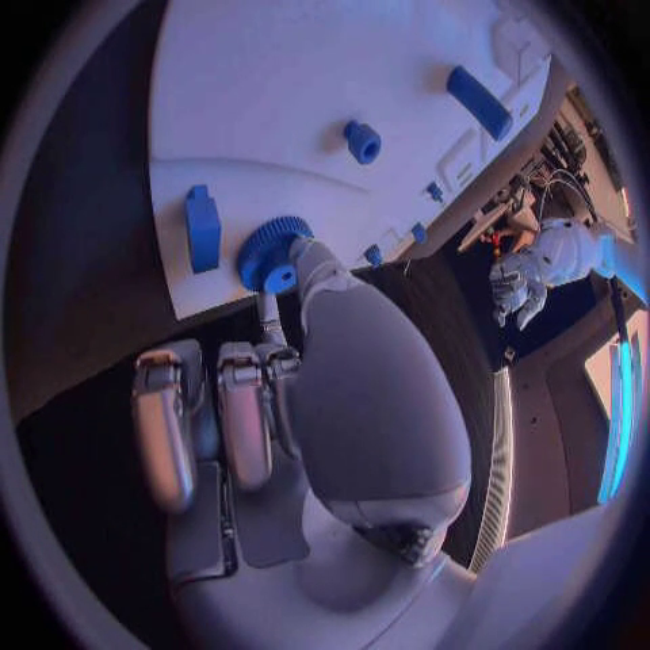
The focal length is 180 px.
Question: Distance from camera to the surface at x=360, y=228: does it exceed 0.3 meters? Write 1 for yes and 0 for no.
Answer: 0

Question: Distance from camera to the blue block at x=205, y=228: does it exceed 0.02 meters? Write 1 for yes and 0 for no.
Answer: 1

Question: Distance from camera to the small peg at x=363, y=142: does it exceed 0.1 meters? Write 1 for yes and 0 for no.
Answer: 0

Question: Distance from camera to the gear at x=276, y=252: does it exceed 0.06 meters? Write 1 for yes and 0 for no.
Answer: 1

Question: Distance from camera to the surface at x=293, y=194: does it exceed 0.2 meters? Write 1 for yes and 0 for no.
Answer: 0

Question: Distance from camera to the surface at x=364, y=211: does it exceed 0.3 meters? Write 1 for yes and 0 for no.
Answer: 0

